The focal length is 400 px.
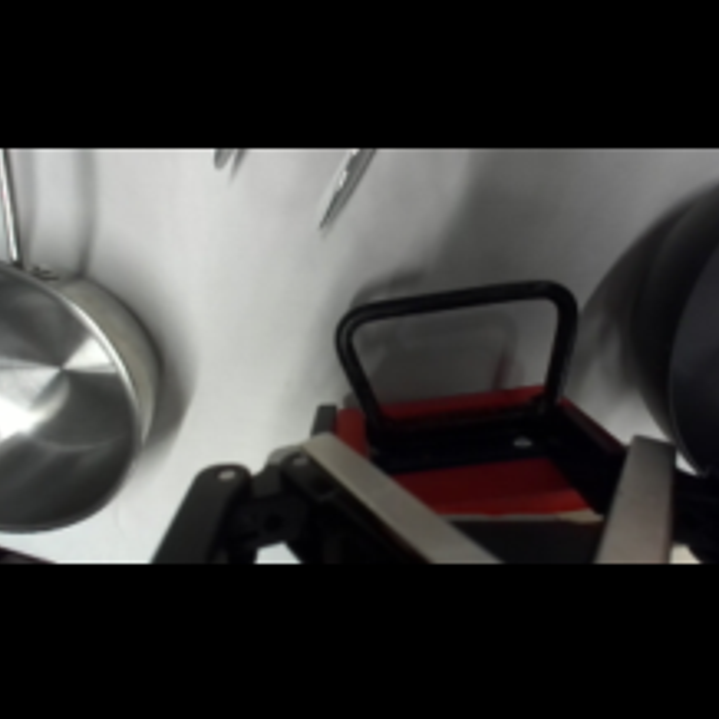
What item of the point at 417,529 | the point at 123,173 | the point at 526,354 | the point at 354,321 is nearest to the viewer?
the point at 417,529

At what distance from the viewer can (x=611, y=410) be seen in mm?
232

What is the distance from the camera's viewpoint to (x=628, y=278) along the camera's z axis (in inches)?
8.20

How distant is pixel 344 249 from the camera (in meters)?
0.200

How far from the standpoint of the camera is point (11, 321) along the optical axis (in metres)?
0.205

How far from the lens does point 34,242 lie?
0.651 ft

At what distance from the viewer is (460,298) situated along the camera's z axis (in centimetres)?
16.4

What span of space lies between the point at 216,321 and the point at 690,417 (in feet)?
0.877

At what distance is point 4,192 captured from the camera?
0.499 feet

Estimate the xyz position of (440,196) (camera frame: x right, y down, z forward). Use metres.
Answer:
(0.039, -0.079, 0.194)

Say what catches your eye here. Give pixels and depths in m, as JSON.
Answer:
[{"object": "thin black loop handle", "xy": [460, 341], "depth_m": 0.216}, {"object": "drawer", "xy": [463, 440], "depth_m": 0.167}, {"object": "steel bowl", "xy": [61, 400], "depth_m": 0.221}]

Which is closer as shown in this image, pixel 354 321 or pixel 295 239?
pixel 354 321

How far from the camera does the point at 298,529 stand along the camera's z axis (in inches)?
4.05

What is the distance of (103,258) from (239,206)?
74mm

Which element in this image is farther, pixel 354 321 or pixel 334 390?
pixel 334 390

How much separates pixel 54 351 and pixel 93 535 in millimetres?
121

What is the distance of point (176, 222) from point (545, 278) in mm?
188

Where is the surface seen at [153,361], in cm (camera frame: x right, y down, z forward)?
(-10.7, 0.1, 20.8)
